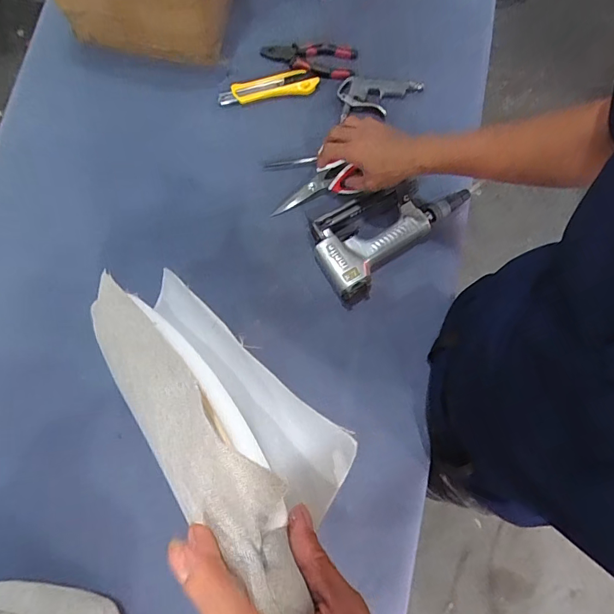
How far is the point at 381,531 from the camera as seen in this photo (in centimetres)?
59.3

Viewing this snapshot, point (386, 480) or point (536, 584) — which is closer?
point (386, 480)

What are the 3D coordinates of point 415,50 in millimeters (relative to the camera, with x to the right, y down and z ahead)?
(184, -432, 720)

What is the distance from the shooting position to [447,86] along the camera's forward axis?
0.736m

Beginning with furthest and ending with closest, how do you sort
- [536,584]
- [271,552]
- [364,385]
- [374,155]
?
1. [536,584]
2. [364,385]
3. [374,155]
4. [271,552]

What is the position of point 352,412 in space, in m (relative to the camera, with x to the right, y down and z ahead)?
(0.066, 0.152, 0.619)

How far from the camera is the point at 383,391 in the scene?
0.634 metres

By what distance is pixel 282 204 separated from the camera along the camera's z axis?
65.7 cm

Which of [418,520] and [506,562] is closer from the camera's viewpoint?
[418,520]

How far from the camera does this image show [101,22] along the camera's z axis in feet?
2.124

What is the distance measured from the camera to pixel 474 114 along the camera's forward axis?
0.770 metres

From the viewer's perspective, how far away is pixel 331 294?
636mm

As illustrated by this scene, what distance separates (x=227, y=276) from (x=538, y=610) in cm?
137.7

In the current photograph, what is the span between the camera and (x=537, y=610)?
4.121 ft

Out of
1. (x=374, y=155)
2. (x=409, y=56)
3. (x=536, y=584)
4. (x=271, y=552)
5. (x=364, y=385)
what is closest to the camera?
(x=271, y=552)

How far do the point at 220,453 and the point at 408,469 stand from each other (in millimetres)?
439

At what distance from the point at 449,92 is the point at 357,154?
30.0cm

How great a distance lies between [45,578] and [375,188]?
66.9cm

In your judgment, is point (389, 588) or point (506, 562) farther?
point (506, 562)

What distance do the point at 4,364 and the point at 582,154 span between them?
2.593ft

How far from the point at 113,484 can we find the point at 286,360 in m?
0.295

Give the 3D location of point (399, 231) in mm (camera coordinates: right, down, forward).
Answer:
(137, -113, 636)

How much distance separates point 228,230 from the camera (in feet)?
2.180
